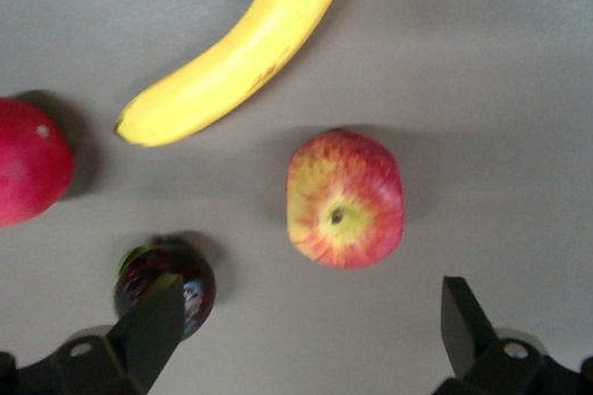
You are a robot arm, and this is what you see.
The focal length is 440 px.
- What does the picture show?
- A banana, a red and yellow apple, a red round fruit and a dark purple round item lie on a grey surface, with black gripper fingers at the bottom.
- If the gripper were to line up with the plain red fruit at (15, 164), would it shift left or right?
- Left
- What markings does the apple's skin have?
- Red and yellow streaks
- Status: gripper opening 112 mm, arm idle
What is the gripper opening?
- The gripper opening is 112 mm.
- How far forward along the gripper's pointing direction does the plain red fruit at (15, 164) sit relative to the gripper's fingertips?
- Approx. 6.8 cm
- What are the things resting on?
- A plain grey surface
